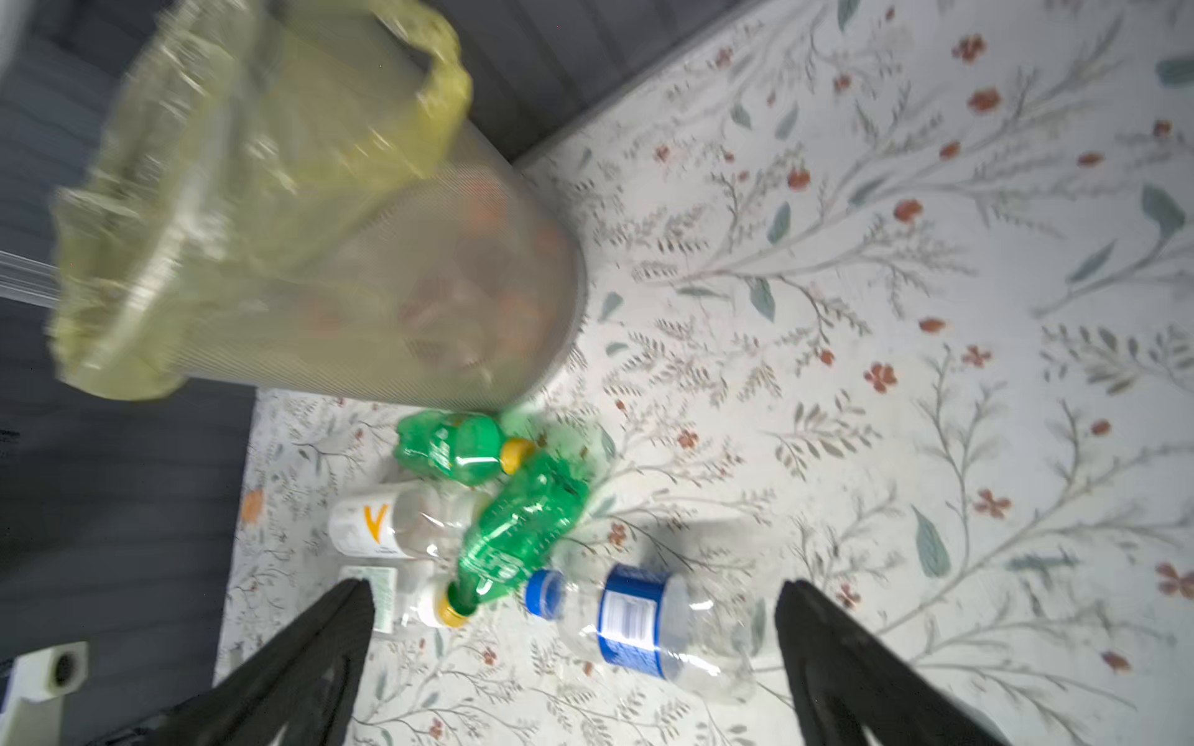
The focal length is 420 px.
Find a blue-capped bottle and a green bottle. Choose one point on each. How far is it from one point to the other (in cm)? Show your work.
Blue-capped bottle: at (669, 625), depth ≈ 24.4 cm
Green bottle: at (458, 446), depth ≈ 36.5 cm
Gap across the image ≈ 17.5 cm
Depth gap = 36.5 - 24.4 = 12.1 cm
Total distance = √(gap across the image² + depth gap²) = √(17.5² + 12.1²) = 21.3 cm
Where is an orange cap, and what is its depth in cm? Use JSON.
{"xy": [516, 449], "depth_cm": 35.1}
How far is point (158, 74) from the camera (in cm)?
29.2
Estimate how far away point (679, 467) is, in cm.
31.7
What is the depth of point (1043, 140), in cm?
24.3
